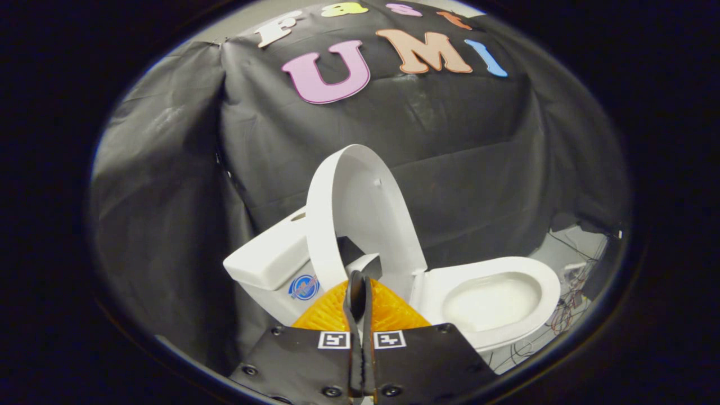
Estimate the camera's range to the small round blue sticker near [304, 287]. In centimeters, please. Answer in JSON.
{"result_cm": 19.9}
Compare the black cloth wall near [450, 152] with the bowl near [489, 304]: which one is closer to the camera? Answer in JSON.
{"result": "bowl"}
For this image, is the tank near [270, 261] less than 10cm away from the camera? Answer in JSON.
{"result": false}
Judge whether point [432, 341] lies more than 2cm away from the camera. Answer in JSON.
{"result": true}
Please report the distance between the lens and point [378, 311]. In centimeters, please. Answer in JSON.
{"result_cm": 9.1}
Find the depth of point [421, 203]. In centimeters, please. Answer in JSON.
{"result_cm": 63.4}
